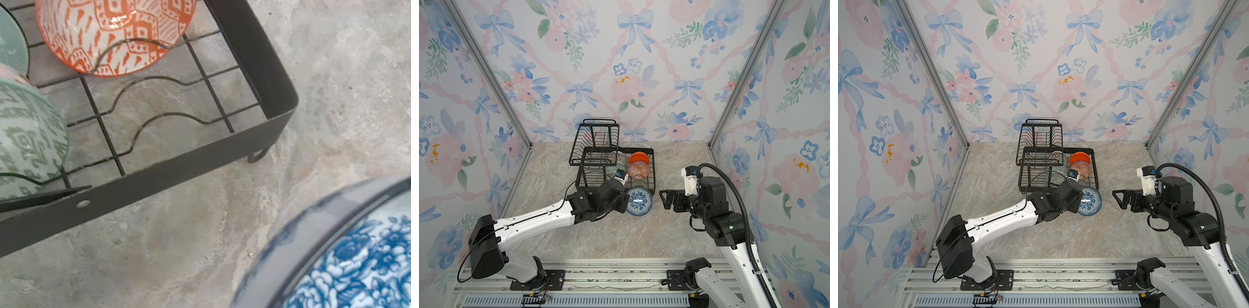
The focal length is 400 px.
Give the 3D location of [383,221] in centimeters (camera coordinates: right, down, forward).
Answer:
(5.9, 2.1, 13.1)

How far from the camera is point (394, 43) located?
1.343ft

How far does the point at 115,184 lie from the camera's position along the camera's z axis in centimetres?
24.6

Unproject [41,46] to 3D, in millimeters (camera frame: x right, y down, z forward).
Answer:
(-132, -80, 334)

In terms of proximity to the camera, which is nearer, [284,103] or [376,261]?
[376,261]

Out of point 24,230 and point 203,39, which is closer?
point 24,230

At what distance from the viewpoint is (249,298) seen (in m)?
0.088

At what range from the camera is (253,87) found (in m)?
0.328

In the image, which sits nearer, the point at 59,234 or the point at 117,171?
the point at 59,234

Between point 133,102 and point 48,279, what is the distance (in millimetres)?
143

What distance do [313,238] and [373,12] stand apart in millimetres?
398

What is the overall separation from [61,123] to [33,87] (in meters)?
0.028

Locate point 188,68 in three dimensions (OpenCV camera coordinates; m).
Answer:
(-0.015, -0.069, 0.360)

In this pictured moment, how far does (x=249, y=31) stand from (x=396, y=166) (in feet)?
0.575

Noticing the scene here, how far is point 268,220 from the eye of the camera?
1.038ft

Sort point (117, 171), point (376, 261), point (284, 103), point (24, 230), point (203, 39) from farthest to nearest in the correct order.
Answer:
point (203, 39), point (117, 171), point (284, 103), point (24, 230), point (376, 261)

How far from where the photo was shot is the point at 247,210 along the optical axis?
12.50 inches

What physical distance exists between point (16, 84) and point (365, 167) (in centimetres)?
27.7

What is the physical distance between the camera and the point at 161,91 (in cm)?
34.8

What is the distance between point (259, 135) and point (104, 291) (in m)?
0.148

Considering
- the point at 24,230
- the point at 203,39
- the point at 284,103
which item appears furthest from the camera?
the point at 203,39

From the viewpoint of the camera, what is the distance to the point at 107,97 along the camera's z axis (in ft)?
1.103

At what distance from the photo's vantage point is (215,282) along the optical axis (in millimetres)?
292
